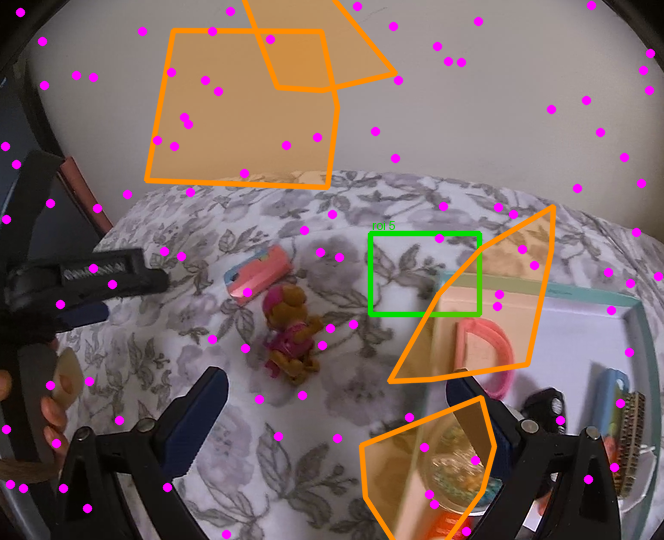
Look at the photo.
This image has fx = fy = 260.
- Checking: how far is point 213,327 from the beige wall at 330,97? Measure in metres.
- Estimated: 0.345 meters.
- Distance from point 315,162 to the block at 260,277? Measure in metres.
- Best guess: 0.259 meters.
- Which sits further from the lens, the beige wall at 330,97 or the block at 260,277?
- The beige wall is the more distant one.
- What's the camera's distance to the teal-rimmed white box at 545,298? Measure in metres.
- I'd say 0.171 meters.
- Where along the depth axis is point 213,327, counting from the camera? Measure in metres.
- Point 213,327 sits about 0.245 meters away.
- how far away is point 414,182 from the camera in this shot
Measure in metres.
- The depth is 0.336 meters.
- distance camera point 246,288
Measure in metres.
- Depth: 0.248 meters.
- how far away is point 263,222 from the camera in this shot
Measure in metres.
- 0.349 meters, roughly.
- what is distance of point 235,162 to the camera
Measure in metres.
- About 0.486 meters.
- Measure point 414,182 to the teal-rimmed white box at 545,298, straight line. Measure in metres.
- Just about 0.229 meters.
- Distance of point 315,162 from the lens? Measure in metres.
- Close to 0.424 meters.
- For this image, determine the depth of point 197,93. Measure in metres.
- That's 0.389 meters.
